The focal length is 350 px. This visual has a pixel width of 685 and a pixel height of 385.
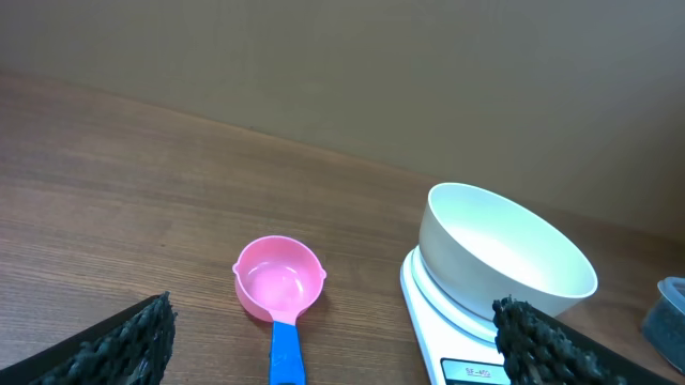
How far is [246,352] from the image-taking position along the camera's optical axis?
0.846ft

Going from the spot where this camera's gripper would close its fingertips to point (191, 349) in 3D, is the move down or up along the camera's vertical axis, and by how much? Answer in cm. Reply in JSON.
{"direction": "down", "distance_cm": 7.8}

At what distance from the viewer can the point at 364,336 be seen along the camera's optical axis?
0.998 ft

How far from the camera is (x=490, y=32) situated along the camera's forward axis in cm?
55.0

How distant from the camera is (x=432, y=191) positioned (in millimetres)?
355

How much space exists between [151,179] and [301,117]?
27.7 centimetres

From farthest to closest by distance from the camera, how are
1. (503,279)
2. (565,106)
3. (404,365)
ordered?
(565,106) > (404,365) > (503,279)

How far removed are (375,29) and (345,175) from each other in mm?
232

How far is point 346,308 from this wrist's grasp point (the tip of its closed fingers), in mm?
242

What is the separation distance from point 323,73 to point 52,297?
453 millimetres

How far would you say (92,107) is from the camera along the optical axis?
1.612 feet

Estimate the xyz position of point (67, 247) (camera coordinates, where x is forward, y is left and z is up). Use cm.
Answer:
(28.4, 22.8, -4.5)

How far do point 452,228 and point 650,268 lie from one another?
1.674 feet

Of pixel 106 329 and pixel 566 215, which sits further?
pixel 566 215

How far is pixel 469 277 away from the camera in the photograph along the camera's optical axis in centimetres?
28.6

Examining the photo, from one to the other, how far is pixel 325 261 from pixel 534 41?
0.50 meters

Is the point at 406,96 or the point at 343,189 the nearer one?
the point at 343,189

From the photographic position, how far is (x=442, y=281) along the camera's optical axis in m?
0.31

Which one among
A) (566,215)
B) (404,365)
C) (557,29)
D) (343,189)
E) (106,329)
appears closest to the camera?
(106,329)

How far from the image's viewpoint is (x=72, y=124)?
0.44m

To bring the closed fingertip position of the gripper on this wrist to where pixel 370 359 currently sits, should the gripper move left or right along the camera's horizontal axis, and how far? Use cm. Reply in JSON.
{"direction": "right", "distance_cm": 2.4}

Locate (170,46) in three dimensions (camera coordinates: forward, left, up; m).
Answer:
(0.525, 0.263, 0.224)

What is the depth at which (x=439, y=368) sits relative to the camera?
0.27m

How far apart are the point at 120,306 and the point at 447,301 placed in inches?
10.56

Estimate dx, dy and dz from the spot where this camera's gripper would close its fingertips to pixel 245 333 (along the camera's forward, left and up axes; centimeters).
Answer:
(17.5, 7.5, -7.5)

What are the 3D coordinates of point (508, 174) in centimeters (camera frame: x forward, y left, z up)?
(69.5, -33.2, 3.8)

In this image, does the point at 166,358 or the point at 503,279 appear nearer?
the point at 166,358
